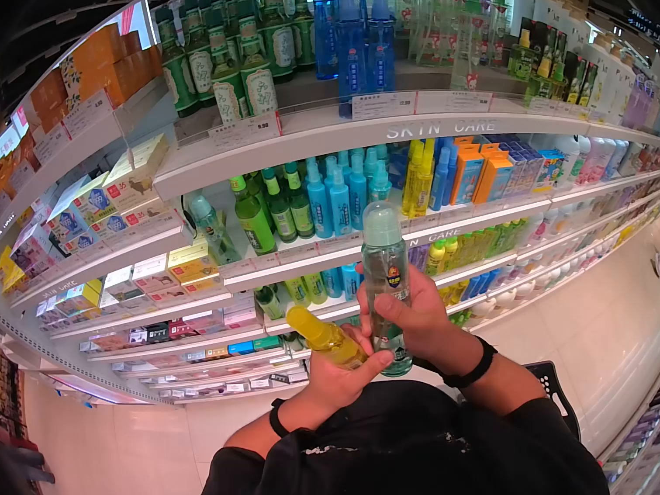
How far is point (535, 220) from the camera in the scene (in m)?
0.704

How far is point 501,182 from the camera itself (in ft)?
1.680

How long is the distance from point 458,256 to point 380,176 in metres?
0.434

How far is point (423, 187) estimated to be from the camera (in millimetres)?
492

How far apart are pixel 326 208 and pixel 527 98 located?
18.30 inches

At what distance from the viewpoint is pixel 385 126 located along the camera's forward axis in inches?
13.17

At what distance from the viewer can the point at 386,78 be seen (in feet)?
1.015

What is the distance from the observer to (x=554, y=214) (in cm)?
70.2

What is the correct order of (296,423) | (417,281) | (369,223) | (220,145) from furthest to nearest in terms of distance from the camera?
(220,145) > (296,423) > (417,281) > (369,223)

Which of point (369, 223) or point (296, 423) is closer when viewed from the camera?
point (369, 223)

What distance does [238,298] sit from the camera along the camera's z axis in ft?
2.415

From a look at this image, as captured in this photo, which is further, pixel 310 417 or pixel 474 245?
pixel 474 245

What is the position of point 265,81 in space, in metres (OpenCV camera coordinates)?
(-0.084, -0.201, 0.278)

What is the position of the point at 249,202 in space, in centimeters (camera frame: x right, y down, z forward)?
(-14.1, -7.8, 44.9)

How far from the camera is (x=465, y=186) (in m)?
0.551

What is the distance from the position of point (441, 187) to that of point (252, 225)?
0.401 m

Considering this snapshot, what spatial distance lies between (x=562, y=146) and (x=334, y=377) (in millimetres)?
786

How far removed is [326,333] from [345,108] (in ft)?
0.967

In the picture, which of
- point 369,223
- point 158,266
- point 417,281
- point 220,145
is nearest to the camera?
point 369,223

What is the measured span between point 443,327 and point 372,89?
1.019ft

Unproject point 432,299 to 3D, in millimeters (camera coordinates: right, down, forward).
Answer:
(101, 52, 250)

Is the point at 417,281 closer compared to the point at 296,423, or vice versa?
the point at 417,281

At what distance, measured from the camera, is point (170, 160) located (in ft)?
1.150
